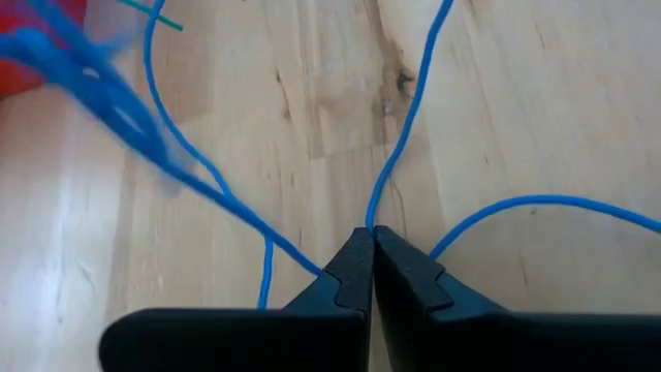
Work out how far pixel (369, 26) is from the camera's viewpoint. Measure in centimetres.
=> 14.1 centimetres
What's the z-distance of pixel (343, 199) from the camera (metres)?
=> 0.127 metres
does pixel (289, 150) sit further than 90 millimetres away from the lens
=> yes
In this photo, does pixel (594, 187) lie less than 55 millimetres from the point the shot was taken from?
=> no
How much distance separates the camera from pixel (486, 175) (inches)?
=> 4.5 inches
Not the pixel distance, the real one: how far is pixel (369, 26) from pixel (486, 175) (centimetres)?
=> 7.9 centimetres
